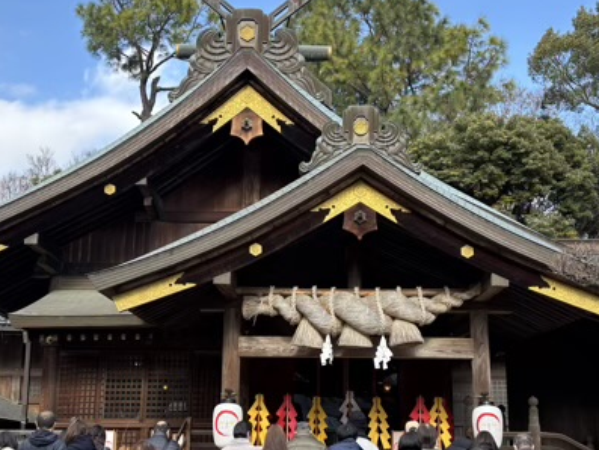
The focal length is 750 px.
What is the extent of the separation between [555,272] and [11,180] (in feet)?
99.4

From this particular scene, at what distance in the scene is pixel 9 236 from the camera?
1193cm

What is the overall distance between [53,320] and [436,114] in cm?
1863

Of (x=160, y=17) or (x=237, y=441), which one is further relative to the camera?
(x=160, y=17)

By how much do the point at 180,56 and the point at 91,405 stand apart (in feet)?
29.5

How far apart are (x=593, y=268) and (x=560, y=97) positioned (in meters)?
22.0

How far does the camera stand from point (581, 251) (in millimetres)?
11331

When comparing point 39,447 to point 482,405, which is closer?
point 39,447

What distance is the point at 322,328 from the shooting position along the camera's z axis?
9.60 meters

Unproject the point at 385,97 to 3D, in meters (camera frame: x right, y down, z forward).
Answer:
(3.13, -4.61, 27.73)

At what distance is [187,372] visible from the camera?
1241 cm

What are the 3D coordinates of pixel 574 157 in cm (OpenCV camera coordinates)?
(890, -216, 2450)

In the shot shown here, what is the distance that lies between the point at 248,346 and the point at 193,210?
4.36 m

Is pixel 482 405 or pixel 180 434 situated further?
pixel 180 434

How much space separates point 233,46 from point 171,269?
5.07 meters

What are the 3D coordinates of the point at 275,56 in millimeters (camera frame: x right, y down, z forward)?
(-411, -2860, 13102)

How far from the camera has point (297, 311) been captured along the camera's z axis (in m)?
9.78

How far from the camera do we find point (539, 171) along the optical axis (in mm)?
23893

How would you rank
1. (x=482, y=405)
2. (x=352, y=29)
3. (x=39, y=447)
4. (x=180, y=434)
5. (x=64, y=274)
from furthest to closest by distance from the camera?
(x=352, y=29) → (x=64, y=274) → (x=180, y=434) → (x=482, y=405) → (x=39, y=447)

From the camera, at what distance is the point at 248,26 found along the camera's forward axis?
13.3 meters

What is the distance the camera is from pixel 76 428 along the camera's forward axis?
21.1 feet

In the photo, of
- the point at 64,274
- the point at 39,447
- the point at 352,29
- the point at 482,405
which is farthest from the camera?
the point at 352,29

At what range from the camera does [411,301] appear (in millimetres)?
10008
